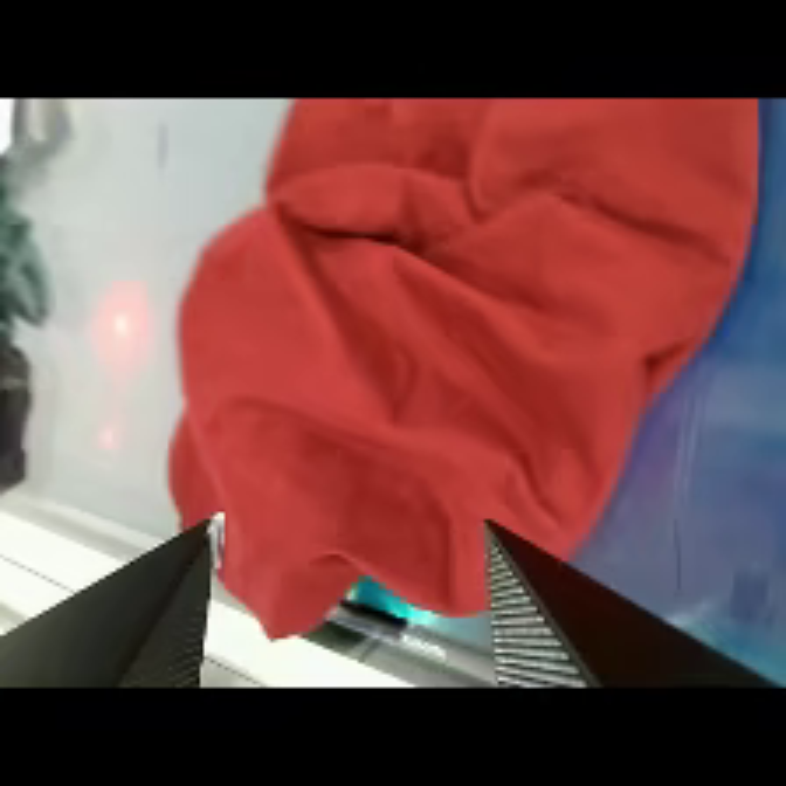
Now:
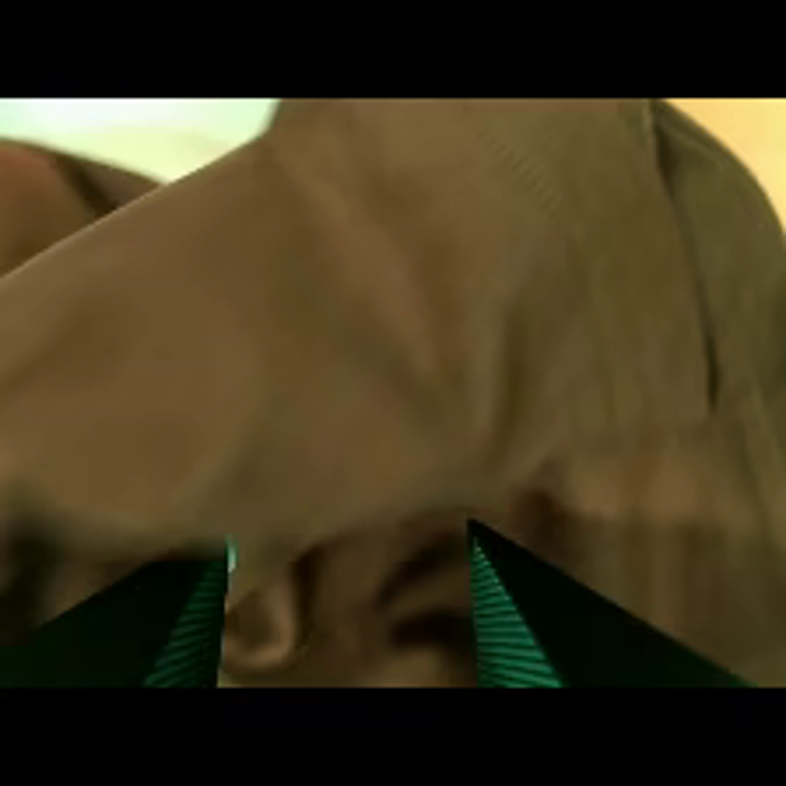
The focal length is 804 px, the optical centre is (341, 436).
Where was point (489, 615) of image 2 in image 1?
on the gripper
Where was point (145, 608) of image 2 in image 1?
on the gripper
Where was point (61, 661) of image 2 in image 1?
on the gripper
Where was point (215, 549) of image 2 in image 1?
on the gripper
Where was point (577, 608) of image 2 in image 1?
on the gripper
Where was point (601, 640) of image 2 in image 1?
on the gripper
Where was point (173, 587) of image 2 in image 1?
on the gripper
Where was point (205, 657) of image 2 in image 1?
on the gripper
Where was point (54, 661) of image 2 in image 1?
on the gripper
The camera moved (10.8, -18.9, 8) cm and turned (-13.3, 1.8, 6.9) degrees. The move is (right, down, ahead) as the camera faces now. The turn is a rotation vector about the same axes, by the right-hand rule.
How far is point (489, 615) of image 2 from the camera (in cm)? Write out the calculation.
Match in image 1: it moves with the camera, so can't triangulate
Estimated depth ≈ 14.7 cm
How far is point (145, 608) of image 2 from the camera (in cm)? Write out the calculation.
Match in image 1: it moves with the camera, so can't triangulate
Estimated depth ≈ 12.0 cm
